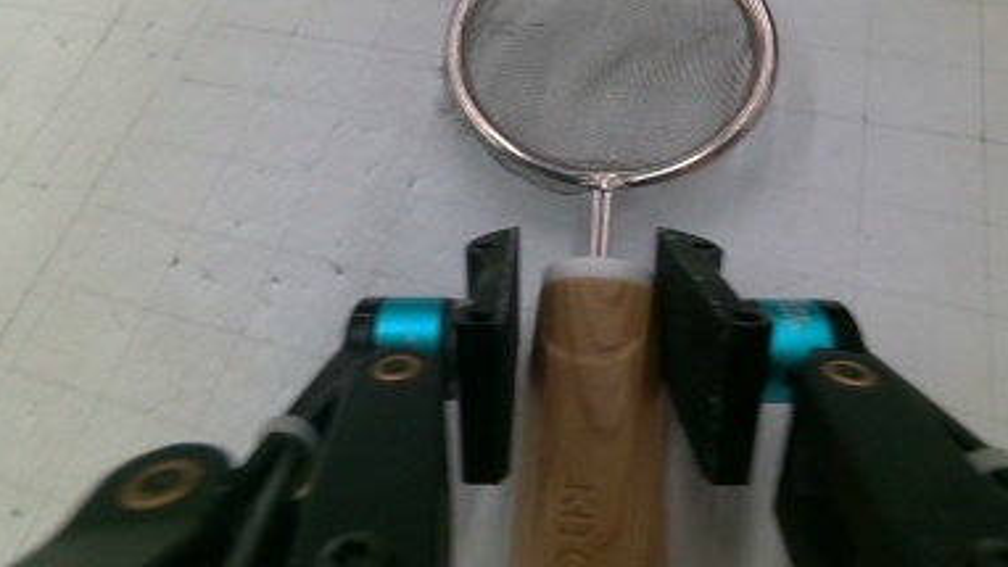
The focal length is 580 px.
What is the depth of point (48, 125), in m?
0.150
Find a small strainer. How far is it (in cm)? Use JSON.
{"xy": [613, 43], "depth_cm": 13.1}
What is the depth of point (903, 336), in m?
0.108
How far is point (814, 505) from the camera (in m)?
0.064
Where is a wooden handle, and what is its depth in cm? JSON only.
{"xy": [589, 520], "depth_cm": 7.1}
